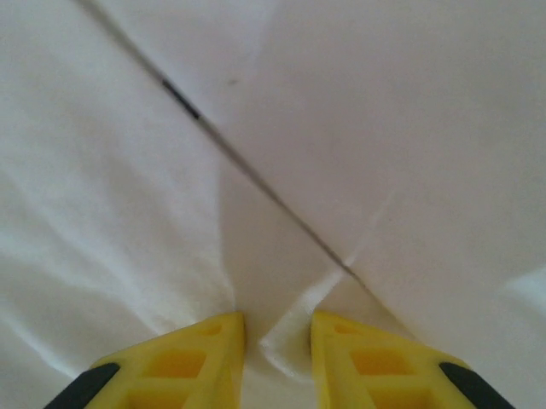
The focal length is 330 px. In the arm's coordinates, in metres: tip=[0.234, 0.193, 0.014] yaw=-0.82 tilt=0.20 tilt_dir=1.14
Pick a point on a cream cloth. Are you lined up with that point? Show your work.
Cream cloth: pixel (294, 336)
Going straight down, the gripper lands at: (278, 324)
Error right in the picture: about 0.004 m
Error up in the picture: about -0.004 m
Picture right, in the arm's axes = (cos(yaw), sin(yaw)) = (cos(-0.82), sin(-0.82)) = (0.682, -0.731)
Picture up, in the arm's axes = (-sin(yaw), cos(yaw)) = (0.731, 0.682)
Move = error right * picture right + error up * picture up = 0.004 * (0.682, -0.731) + (-0.004) * (0.731, 0.682) = (0.000, -0.006) m
Target = tip + move = (0.234, 0.193) + (0.000, -0.006) = (0.234, 0.187) m
Length of the move = sqrt(0.000^2 + (-0.006)^2) = 0.006 m
Lined up (within 0.02 m)? 0.006 < 0.02, so yes
